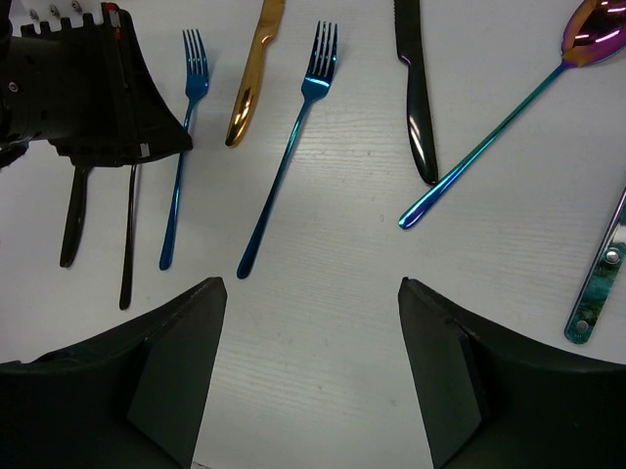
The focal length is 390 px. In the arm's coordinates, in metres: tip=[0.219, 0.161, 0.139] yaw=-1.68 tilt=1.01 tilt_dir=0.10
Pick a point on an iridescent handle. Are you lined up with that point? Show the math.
Iridescent handle: pixel (599, 283)
Going straight down, the gripper lands at: (373, 282)
Gap right in the image ≈ 0.139 m
Gap up in the image ≈ -0.002 m
Image right, in the arm's axes = (cos(yaw), sin(yaw)) = (cos(-1.68), sin(-1.68)) = (-0.109, -0.994)
Image up, in the arm's axes = (-sin(yaw), cos(yaw)) = (0.994, -0.109)
Move = gap right · image right + gap up · image up = 0.139 · (-0.109, -0.994) + (-0.002) · (0.994, -0.109) = (-0.017, -0.138) m
Target = tip + move = (0.219, 0.161) + (-0.017, -0.138) = (0.202, 0.023) m
Distance to move = √((-0.017)² + (-0.138)²) = 0.139 m
Lined up (within 0.02 m)? 0.139 ≥ 0.02, so no
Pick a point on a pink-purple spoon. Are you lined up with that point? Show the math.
Pink-purple spoon: pixel (594, 33)
Going straight down, the gripper lands at: (373, 282)
Gap right in the image ≈ 0.144 m
Gap up in the image ≈ 0.153 m
Image right, in the arm's axes = (cos(yaw), sin(yaw)) = (cos(-1.68), sin(-1.68)) = (-0.109, -0.994)
Image up, in the arm's axes = (-sin(yaw), cos(yaw)) = (0.994, -0.109)
Move = gap right · image right + gap up · image up = 0.144 · (-0.109, -0.994) + 0.153 · (0.994, -0.109) = (0.136, -0.160) m
Target = tip + move = (0.219, 0.161) + (0.136, -0.160) = (0.355, 0.001) m
Distance to move = √(0.136² + (-0.160)²) = 0.210 m
Lined up (within 0.02 m)? 0.210 ≥ 0.02, so no
